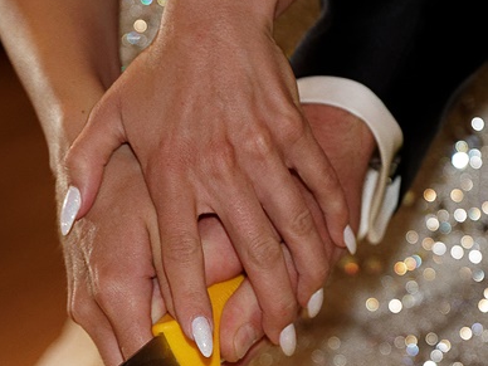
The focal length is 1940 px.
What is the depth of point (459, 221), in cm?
123.4
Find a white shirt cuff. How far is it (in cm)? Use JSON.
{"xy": [384, 138], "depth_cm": 105.8}
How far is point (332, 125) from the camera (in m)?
1.056
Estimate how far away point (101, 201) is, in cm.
102.8
